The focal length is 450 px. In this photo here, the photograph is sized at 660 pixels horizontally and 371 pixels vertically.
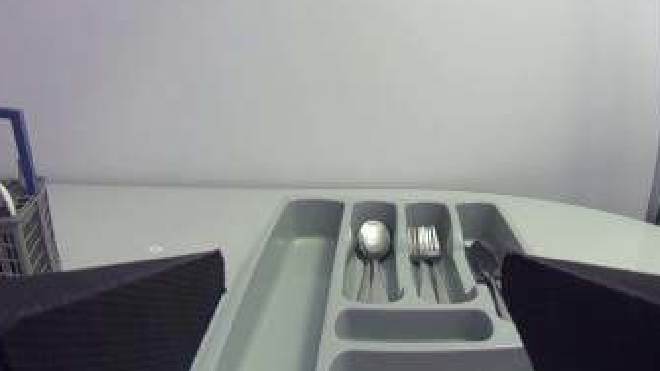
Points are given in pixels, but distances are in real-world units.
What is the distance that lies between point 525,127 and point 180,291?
818 millimetres

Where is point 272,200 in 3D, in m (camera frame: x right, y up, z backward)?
(-0.096, -0.025, -0.751)

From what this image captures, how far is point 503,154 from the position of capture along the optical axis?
80.3cm

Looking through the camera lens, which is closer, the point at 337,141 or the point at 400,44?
the point at 400,44

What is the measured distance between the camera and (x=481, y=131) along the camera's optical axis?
31.10 inches

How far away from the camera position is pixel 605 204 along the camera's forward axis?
0.83 m

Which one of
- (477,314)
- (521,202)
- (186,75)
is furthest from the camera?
(186,75)

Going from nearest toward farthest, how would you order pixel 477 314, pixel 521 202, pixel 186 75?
pixel 477 314, pixel 521 202, pixel 186 75

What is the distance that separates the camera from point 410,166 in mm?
812

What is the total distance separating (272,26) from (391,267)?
469 millimetres

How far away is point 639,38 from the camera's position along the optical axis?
723 mm

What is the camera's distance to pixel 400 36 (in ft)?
2.44

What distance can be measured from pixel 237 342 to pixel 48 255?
0.23m

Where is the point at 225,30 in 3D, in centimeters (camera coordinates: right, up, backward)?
(-18.8, 26.9, -74.4)

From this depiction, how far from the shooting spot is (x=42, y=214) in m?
0.39

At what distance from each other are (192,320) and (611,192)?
966mm

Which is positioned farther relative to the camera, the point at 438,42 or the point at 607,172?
the point at 607,172

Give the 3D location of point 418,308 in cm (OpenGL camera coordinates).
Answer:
(7.1, -10.3, -35.6)

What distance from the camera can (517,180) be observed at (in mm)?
818

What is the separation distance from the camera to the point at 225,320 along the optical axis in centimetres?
34.6

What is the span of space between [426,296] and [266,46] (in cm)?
51.5

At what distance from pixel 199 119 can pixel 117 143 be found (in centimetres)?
18.5

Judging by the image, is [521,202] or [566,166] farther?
[566,166]
